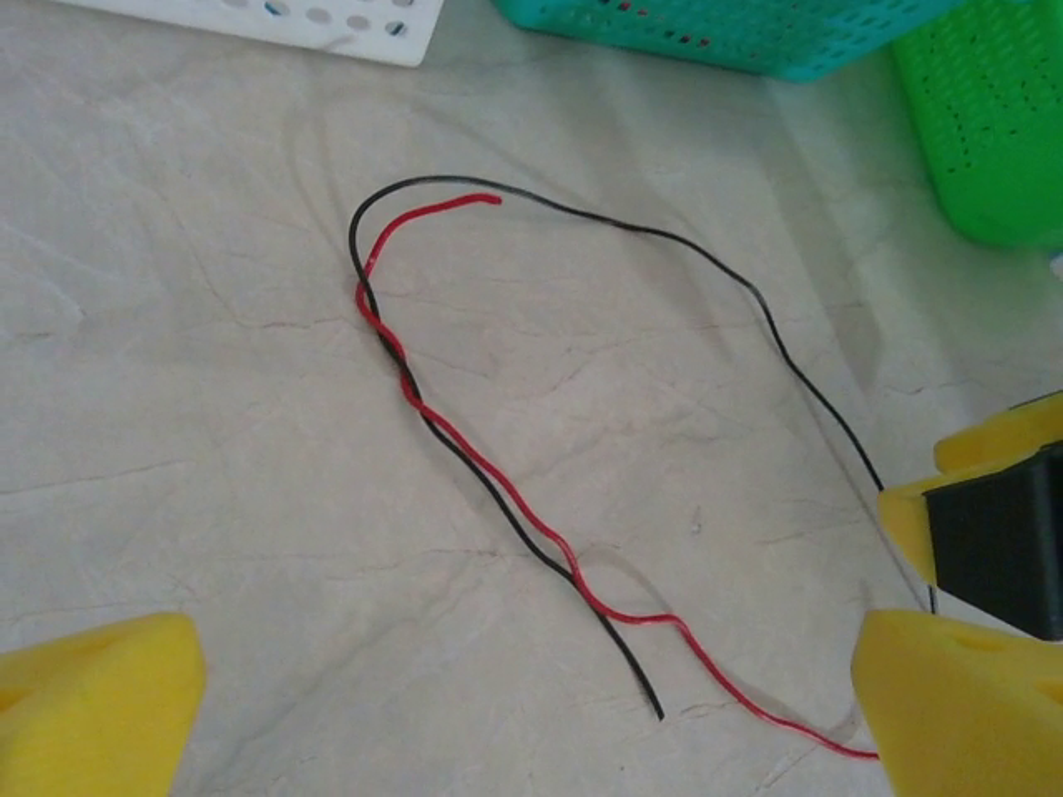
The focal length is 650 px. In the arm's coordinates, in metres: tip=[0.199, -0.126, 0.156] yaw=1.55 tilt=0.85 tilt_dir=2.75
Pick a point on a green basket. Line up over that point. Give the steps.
Green basket: at (984, 67)
Spot straight below the gripper: (368, 631)
Offset right in the picture ≈ 0.282 m
Offset up in the picture ≈ 0.270 m
Picture right, in the arm's axes = (cos(yaw), sin(yaw)) = (cos(1.55), sin(1.55)) = (0.021, 1.000)
Picture up, in the arm's axes = (-sin(yaw), cos(yaw)) = (-1.000, 0.021)
Move = offset right · picture right + offset up · picture up = 0.282 · (0.021, 1.000) + 0.270 · (-1.000, 0.021) = (-0.264, 0.288) m
Goal = tip + move = (0.199, -0.126) + (-0.264, 0.288) = (-0.065, 0.162) m
Length of the move = √((-0.264)² + 0.288²) = 0.391 m
Lined up before moving (within 0.02 m)? 0.391 ≥ 0.02, so no
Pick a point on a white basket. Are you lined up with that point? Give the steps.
White basket: at (389, 32)
Spot straight below the gripper: (368, 631)
Offset right in the picture ≈ -0.012 m (measured parallel to the ground, though from here the point appears right of the landing spot)
Offset up in the picture ≈ 0.223 m
Picture right, in the arm's axes = (cos(yaw), sin(yaw)) = (cos(1.55), sin(1.55)) = (0.021, 1.000)
Picture up, in the arm's axes = (-sin(yaw), cos(yaw)) = (-1.000, 0.021)
Move = offset right · picture right + offset up · picture up = -0.012 · (0.021, 1.000) + 0.223 · (-1.000, 0.021) = (-0.223, -0.007) m
Goal = tip + move = (0.199, -0.126) + (-0.223, -0.007) = (-0.024, -0.133) m
Length of the move = √((-0.223)² + (-0.007)²) = 0.223 m
Lined up (within 0.02 m)? 0.223 ≥ 0.02, so no
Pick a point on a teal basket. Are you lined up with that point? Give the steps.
Teal basket: at (791, 40)
Spot straight below the gripper: (368, 631)
Offset right in the picture ≈ 0.178 m
Offset up in the picture ≈ 0.271 m
Picture right, in the arm's axes = (cos(yaw), sin(yaw)) = (cos(1.55), sin(1.55)) = (0.021, 1.000)
Picture up, in the arm's axes = (-sin(yaw), cos(yaw)) = (-1.000, 0.021)
Move = offset right · picture right + offset up · picture up = 0.178 · (0.021, 1.000) + 0.271 · (-1.000, 0.021) = (-0.267, 0.184) m
Goal = tip + move = (0.199, -0.126) + (-0.267, 0.184) = (-0.068, 0.058) m
Length of the move = √((-0.267)² + 0.184²) = 0.324 m
Lined up (within 0.02 m)? 0.324 ≥ 0.02, so no
